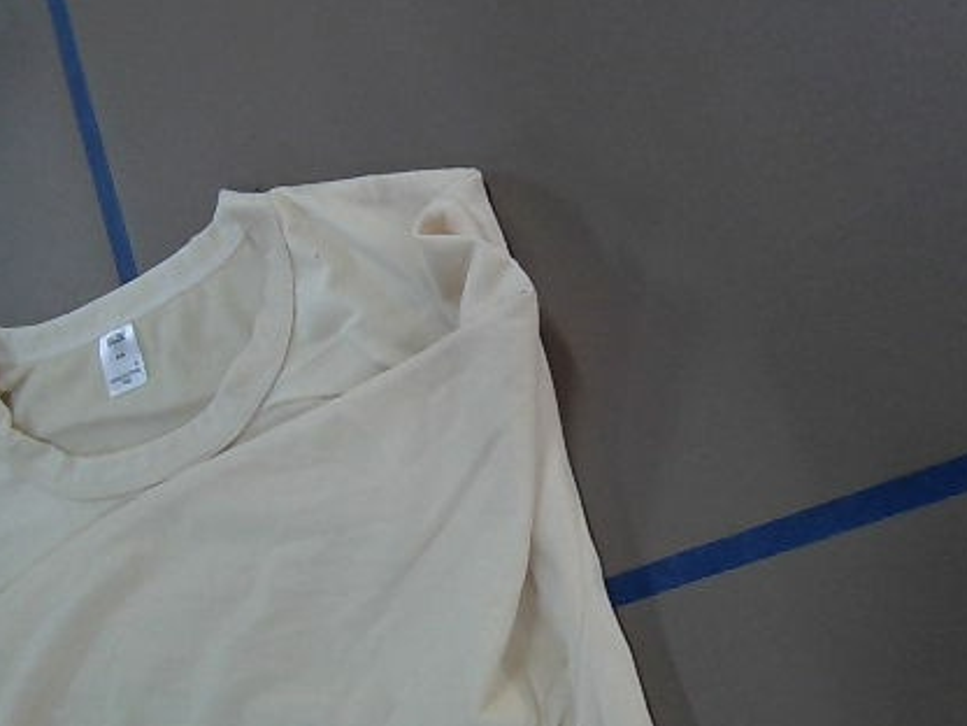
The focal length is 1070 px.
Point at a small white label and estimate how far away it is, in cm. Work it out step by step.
Location: (126, 371)
Endpoints: (114, 329), (129, 390)
Size in the image = √((129 - 114)² + (390 - 329)²) = 63 px
Real size ≈ 2.6 cm
Distance = focal length · real size / size in the image = 1070 · 2.6 / 63 = 44.2 cm
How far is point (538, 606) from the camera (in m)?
0.337
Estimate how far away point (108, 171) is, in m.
0.447
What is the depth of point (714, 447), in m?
0.332
